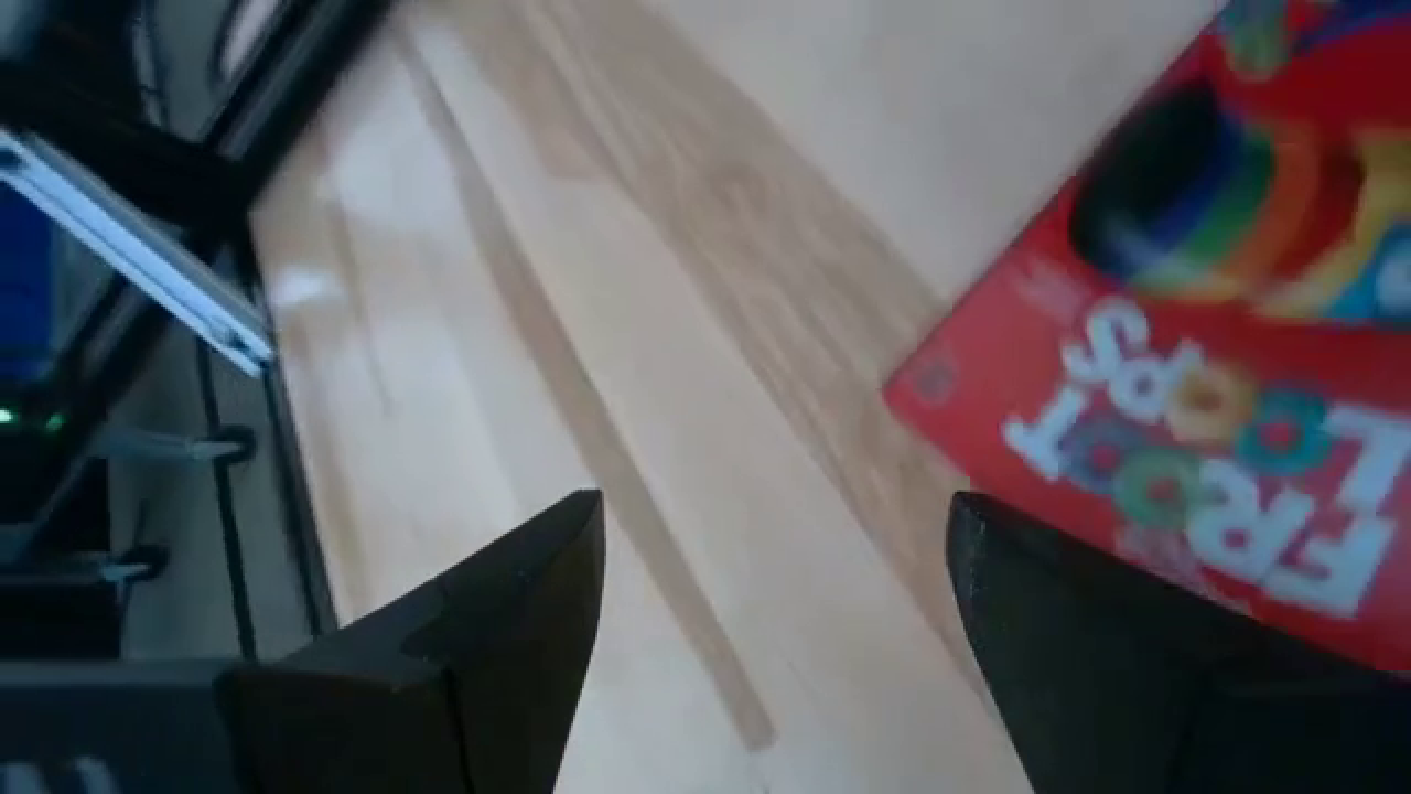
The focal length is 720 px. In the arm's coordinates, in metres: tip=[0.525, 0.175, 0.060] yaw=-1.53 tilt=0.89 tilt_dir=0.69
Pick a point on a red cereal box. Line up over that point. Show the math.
Red cereal box: pixel (1158, 378)
Where the gripper would land: (922, 555)
Offset right in the picture ≈ 0.049 m
Offset up in the picture ≈ 0.029 m
Picture right, in the arm's axes = (cos(yaw), sin(yaw)) = (cos(-1.53), sin(-1.53)) = (0.041, -0.999)
Picture up, in the arm's axes = (-sin(yaw), cos(yaw)) = (0.999, 0.041)
Move = offset right × picture right + offset up × picture up = 0.049 × (0.041, -0.999) + 0.029 × (0.999, 0.041) = (0.031, -0.048) m
Goal = tip + move = (0.525, 0.175) + (0.031, -0.048) = (0.556, 0.127) m
Length of the move = √(0.031² + (-0.048)²) = 0.057 m
Lined up to begin with (within 0.02 m)? 0.057 ≥ 0.02, so no
